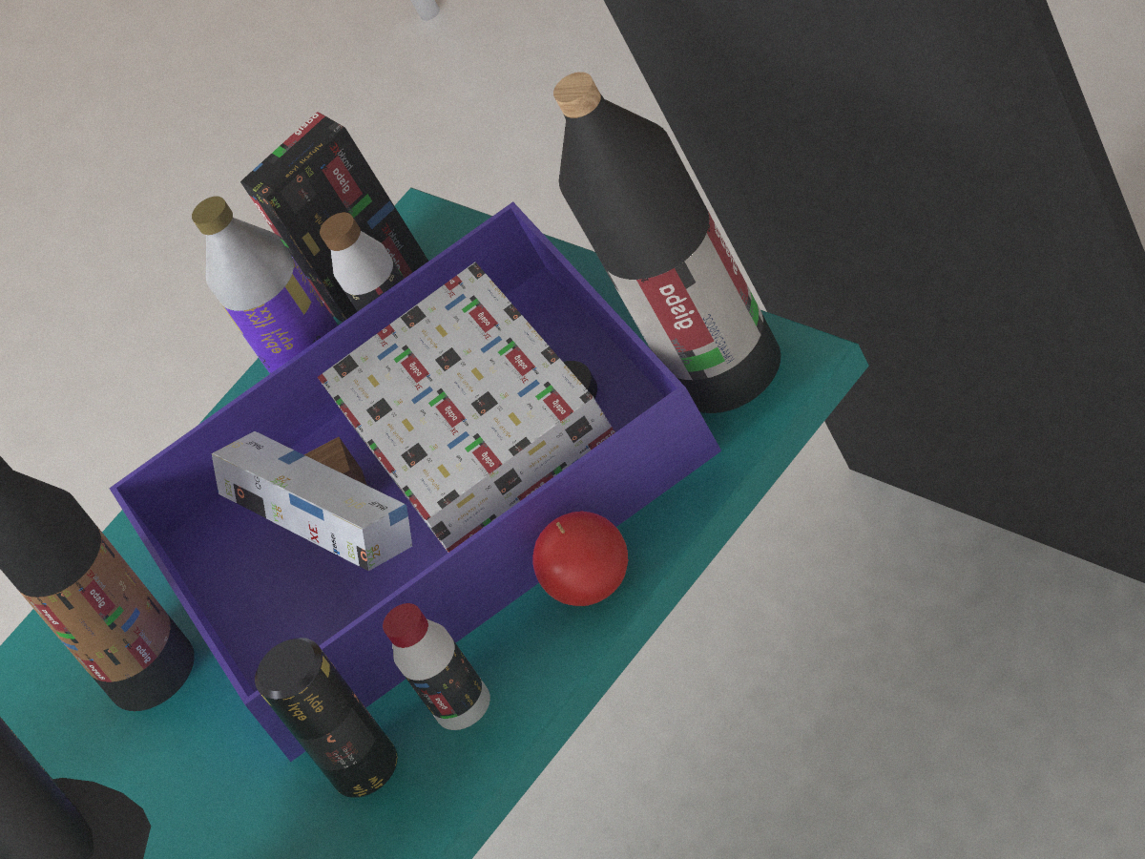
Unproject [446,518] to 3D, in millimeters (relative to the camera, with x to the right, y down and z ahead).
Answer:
(-94, 66, 2301)

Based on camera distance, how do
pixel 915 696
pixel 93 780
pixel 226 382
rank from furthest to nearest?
pixel 226 382 → pixel 915 696 → pixel 93 780

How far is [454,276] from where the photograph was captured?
8.295 feet

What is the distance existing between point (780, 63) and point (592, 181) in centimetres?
53.5

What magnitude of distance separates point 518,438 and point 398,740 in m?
0.24

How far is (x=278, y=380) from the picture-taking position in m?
2.50

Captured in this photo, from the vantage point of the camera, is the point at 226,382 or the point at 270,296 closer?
the point at 270,296

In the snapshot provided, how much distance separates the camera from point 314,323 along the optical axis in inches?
99.45

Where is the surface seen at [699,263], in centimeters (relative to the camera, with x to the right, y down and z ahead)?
(9.4, -12.2, 228.0)

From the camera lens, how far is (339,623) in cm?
239.0

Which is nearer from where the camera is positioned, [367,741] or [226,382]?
[367,741]

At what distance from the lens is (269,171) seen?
2526 mm

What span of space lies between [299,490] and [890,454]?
986 millimetres

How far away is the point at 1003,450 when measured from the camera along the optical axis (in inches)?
118.72

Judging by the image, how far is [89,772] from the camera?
239.8cm

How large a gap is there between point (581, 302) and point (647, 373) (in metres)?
0.12

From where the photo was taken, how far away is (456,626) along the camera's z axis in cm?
232.3
